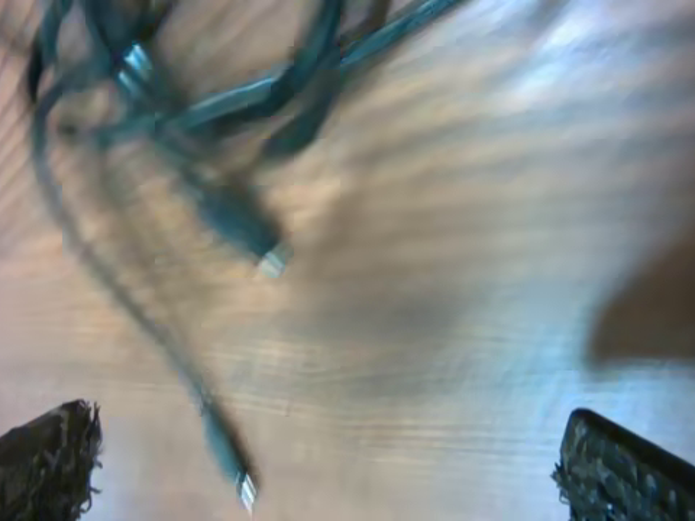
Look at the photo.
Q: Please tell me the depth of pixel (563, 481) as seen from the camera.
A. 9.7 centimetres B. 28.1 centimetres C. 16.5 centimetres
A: A
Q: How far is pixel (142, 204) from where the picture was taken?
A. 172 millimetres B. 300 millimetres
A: A
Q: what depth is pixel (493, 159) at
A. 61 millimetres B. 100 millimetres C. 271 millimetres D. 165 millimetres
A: B
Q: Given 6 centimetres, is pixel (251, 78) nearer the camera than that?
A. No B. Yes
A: A
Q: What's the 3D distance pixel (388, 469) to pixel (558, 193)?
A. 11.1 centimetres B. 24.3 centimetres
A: A
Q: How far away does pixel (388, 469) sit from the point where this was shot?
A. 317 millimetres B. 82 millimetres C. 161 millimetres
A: C
